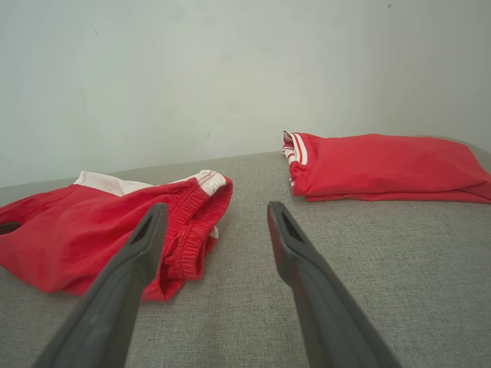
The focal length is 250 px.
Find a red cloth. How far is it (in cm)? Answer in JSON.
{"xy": [372, 166], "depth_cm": 26.7}
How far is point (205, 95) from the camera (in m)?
0.529
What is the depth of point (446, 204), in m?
0.243
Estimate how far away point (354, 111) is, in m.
0.528
